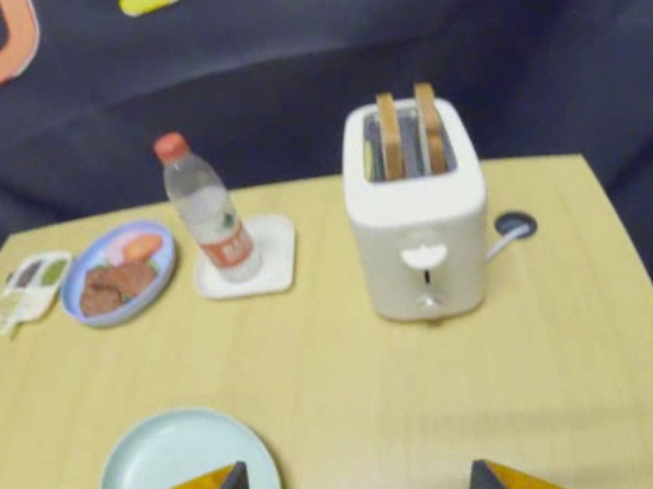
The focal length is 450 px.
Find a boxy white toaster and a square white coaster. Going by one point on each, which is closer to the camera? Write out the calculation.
Boxy white toaster: pixel (417, 222), depth ≈ 35.5 cm
Square white coaster: pixel (267, 260), depth ≈ 57.1 cm
Depths: 35.5 < 57.1
Closer: boxy white toaster
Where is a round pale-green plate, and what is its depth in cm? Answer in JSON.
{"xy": [181, 453], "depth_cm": 39.6}
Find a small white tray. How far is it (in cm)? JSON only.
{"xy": [32, 288], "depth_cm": 59.8}
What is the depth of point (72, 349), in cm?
52.3
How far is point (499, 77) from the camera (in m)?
0.628
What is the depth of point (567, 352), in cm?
41.4
